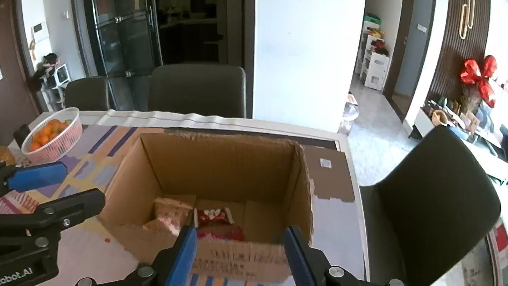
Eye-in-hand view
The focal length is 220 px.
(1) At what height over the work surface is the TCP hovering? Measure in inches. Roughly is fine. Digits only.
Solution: 8
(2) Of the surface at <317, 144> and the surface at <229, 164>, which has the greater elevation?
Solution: surface at <229, 164>
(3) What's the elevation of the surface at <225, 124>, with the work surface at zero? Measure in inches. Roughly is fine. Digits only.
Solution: 0
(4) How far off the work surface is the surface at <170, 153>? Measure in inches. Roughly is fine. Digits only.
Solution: 5
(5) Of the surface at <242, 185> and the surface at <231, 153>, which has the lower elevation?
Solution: surface at <242, 185>
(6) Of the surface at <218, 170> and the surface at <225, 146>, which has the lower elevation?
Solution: surface at <218, 170>
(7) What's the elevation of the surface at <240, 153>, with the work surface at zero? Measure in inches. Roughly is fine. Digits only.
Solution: 5
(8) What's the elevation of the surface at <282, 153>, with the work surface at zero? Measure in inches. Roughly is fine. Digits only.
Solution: 5
